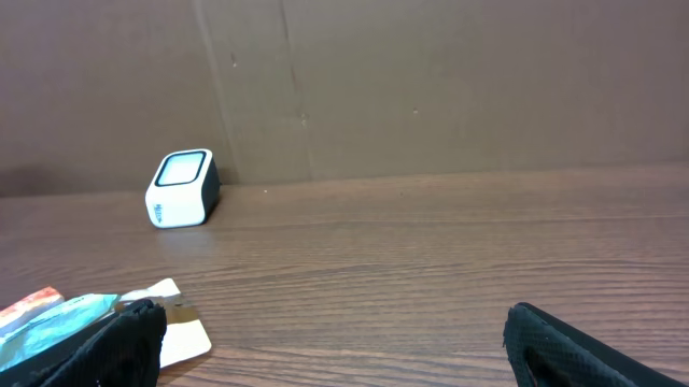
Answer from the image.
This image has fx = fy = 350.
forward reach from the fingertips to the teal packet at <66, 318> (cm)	16
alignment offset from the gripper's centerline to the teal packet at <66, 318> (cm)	left 25; down 16
